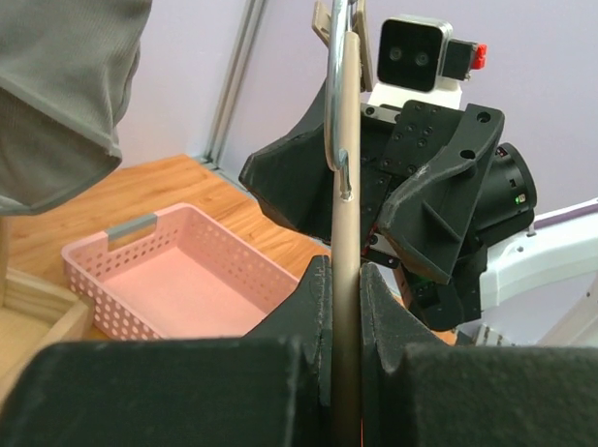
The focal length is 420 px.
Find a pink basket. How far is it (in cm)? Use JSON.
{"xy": [185, 284], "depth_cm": 62.8}
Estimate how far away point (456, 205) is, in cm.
22.1
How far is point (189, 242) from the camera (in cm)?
67.4
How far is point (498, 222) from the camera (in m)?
0.317
